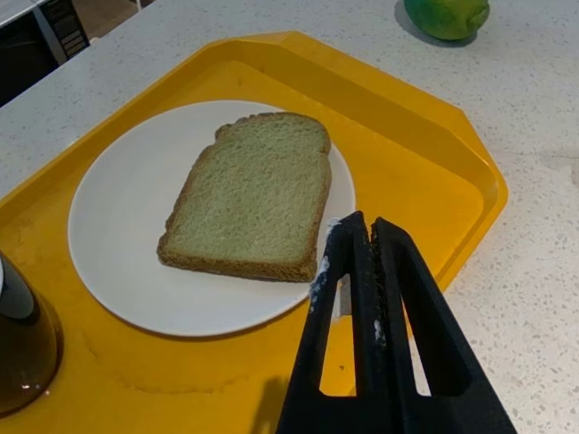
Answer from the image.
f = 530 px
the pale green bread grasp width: 10.0 cm
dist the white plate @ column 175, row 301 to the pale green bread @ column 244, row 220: 6.9 cm
